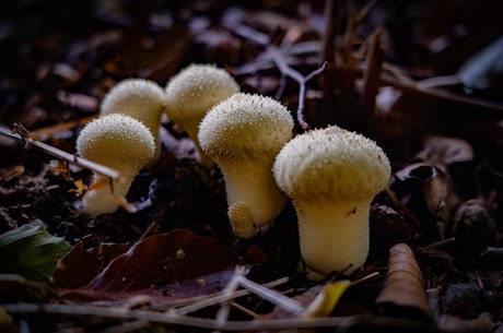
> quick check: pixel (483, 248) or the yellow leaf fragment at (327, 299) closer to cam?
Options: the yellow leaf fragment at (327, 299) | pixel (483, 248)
the yellow leaf fragment at (327, 299)
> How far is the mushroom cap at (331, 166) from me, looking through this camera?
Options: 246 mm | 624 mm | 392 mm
246 mm
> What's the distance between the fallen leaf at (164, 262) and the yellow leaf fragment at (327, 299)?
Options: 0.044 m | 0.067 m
0.067 m
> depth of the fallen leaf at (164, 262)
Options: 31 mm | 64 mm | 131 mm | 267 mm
267 mm
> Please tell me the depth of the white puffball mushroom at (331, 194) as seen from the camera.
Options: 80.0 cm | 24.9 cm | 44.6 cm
24.9 cm
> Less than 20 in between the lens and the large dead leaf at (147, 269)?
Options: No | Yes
Yes
